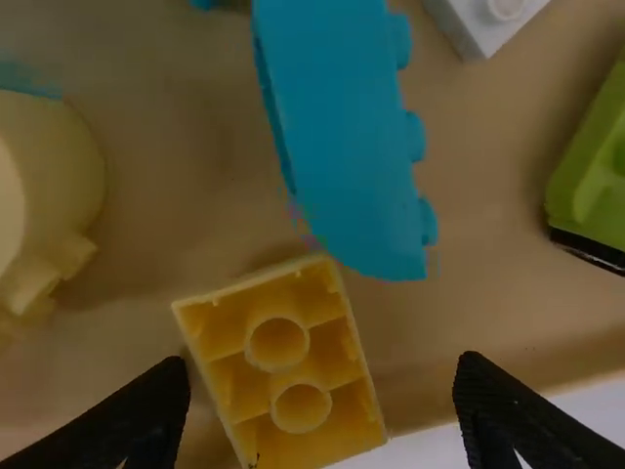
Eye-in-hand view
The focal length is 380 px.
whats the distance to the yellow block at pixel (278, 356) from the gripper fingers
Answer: 1.9 cm
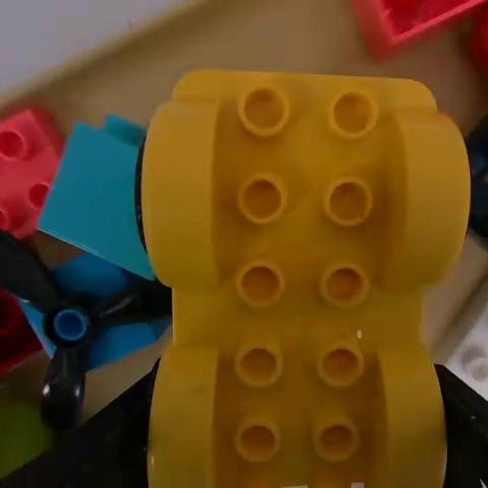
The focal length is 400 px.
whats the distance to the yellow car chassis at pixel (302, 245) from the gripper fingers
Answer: 4.1 cm
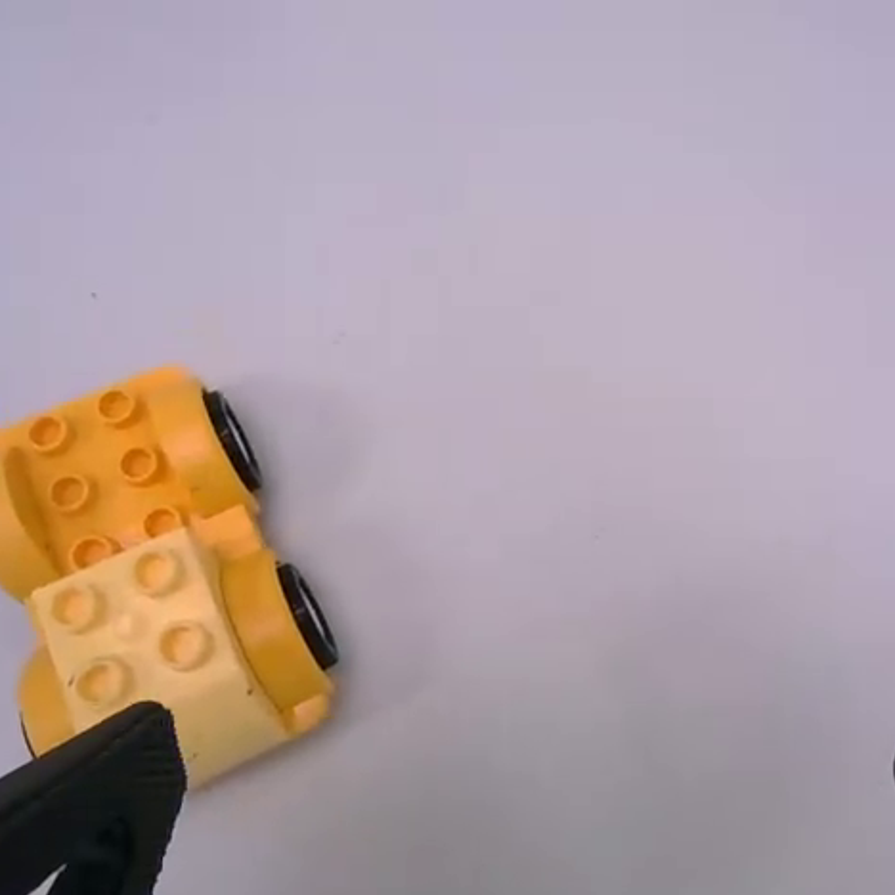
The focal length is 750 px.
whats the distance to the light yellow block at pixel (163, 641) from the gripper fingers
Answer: 8.8 cm
